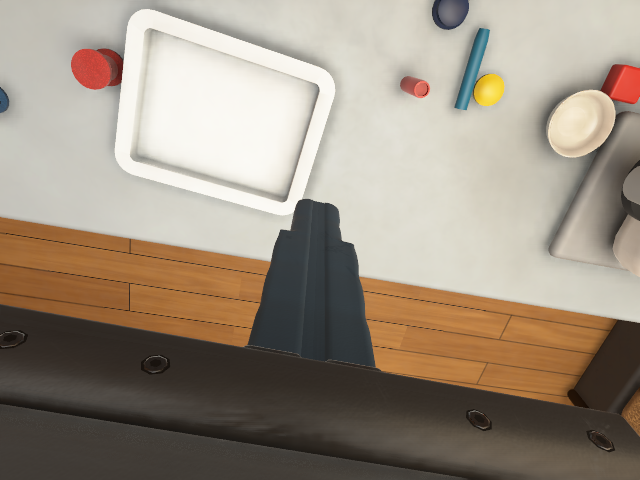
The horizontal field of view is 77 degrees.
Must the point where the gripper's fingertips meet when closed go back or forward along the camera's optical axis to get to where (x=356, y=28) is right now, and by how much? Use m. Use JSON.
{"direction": "forward", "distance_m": 0.387}

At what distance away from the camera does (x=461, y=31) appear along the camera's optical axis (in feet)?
1.97

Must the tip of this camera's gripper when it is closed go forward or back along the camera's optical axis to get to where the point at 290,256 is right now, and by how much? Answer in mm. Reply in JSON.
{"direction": "back", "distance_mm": 68}

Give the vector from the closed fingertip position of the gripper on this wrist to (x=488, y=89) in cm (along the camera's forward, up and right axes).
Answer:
(41.6, 22.4, 26.4)

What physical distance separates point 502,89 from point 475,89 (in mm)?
42

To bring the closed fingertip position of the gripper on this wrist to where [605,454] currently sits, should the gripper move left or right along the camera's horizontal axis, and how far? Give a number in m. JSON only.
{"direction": "right", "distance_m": 0.055}

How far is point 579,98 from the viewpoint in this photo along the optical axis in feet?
2.10

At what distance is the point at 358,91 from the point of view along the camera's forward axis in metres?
0.63

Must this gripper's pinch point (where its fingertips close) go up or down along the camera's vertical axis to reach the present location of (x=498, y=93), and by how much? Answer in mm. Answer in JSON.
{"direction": "up", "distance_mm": 220}

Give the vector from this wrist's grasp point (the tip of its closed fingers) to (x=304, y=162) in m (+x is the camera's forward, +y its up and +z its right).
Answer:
(0.436, 0.115, -0.022)

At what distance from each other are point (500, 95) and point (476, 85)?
0.140 feet

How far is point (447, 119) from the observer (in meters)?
0.66

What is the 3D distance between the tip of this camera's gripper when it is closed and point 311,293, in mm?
89

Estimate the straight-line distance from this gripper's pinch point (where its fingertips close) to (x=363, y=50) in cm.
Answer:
49.1

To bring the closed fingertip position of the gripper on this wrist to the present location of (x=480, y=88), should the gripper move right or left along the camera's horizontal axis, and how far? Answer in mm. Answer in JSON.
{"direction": "right", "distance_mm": 253}

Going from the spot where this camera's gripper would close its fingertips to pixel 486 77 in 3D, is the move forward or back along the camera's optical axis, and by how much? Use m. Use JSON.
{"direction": "forward", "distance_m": 0.416}

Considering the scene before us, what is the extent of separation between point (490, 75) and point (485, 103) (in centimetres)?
4.1

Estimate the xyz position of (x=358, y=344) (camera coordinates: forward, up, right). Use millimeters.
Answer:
(103, -27, 10)

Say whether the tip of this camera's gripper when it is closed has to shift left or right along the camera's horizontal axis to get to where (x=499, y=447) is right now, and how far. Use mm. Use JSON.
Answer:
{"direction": "right", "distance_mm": 34}

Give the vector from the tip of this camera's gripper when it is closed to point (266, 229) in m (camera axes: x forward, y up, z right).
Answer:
(0.522, 0.010, -0.094)
